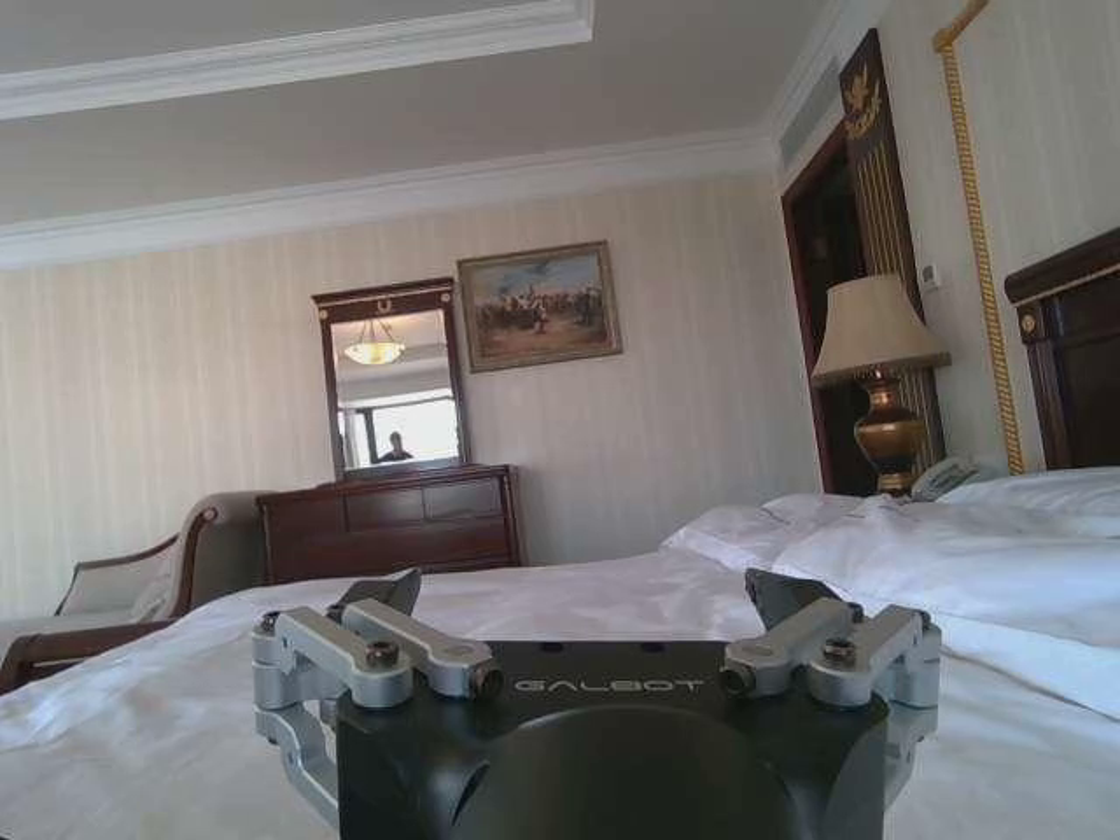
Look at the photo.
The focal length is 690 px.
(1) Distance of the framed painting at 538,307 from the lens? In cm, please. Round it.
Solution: Depth: 358 cm.
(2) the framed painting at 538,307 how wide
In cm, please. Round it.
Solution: Around 78 cm, I'd say.
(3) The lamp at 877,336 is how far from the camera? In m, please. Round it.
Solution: Somewhere near 2.15 m.
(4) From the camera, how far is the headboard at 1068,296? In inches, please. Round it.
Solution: Somewhere near 64 in.
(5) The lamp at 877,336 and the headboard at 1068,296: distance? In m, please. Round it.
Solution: Looks like 0.57 m.
